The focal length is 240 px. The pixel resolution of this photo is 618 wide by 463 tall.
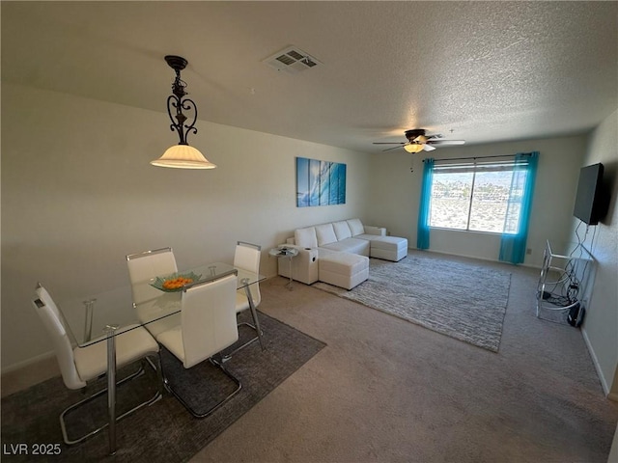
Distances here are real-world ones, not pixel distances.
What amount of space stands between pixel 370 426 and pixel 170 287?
180 cm

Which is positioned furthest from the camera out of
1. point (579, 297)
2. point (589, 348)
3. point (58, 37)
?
point (579, 297)

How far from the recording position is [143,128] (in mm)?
2605

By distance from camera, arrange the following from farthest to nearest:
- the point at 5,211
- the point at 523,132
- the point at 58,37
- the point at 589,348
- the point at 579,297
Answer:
1. the point at 523,132
2. the point at 579,297
3. the point at 589,348
4. the point at 5,211
5. the point at 58,37

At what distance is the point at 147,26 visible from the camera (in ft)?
4.18

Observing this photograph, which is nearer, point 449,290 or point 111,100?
point 111,100

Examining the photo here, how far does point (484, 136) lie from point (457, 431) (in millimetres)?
4329

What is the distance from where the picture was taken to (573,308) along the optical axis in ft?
9.06

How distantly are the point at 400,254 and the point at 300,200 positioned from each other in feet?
7.99

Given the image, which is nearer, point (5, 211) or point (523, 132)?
point (5, 211)

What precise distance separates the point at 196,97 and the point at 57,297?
7.56 ft

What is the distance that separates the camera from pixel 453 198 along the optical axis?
17.8 ft

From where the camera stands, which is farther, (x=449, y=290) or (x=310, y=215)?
(x=310, y=215)

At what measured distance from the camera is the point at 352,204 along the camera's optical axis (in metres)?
6.16

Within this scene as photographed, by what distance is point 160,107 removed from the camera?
2.56m

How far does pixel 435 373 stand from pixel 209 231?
303 cm

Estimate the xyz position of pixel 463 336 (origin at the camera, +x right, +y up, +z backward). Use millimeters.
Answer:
(1648, -1114, -2555)

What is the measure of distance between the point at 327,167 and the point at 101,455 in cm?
486

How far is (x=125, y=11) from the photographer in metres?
1.16

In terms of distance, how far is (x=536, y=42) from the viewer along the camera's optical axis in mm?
1414

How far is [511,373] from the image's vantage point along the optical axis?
2064mm

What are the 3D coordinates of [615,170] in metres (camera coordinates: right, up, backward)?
(3.00, 0.60, -2.35)

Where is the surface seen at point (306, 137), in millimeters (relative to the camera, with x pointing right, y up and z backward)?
(-42, 1646, -4199)
